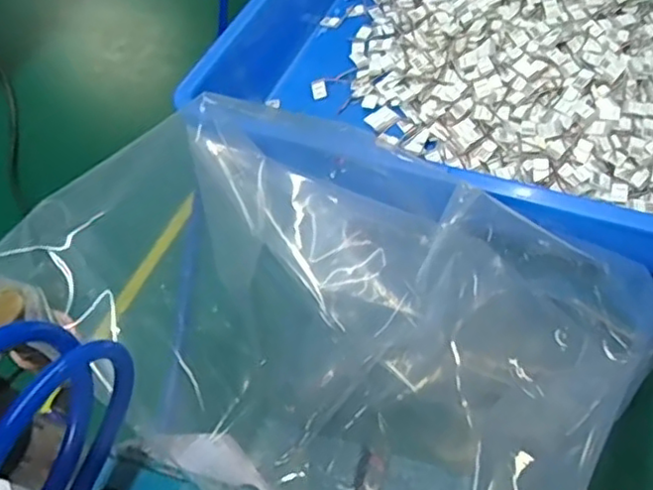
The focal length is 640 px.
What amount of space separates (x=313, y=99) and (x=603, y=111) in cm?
24.6

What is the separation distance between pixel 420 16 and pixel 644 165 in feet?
0.817

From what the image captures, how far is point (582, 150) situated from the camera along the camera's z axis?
451mm

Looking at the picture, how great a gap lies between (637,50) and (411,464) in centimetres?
36.4

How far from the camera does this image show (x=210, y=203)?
365mm

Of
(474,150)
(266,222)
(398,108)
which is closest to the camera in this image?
(266,222)

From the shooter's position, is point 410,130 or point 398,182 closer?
point 398,182

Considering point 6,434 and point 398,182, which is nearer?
point 6,434

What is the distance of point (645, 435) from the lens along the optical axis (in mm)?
370

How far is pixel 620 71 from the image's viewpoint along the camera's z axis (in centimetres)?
46.6

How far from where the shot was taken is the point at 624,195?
1.425 ft

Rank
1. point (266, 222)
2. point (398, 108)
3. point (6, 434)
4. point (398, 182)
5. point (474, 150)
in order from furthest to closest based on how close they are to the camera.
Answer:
point (398, 108) → point (474, 150) → point (398, 182) → point (266, 222) → point (6, 434)

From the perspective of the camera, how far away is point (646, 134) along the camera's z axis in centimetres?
44.6

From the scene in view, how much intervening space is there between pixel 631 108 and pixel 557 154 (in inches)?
2.78

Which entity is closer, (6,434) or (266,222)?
(6,434)

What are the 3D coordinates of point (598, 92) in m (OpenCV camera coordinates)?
(0.213, -0.119, 0.466)

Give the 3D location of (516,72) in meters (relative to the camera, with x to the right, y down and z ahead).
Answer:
(0.153, -0.138, 0.486)

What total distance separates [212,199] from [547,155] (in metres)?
0.248

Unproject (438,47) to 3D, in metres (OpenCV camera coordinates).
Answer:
(0.099, -0.173, 0.539)

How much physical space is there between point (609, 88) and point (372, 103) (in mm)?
196

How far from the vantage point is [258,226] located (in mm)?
350

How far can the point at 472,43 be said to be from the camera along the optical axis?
1.698 feet

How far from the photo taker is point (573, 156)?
451mm
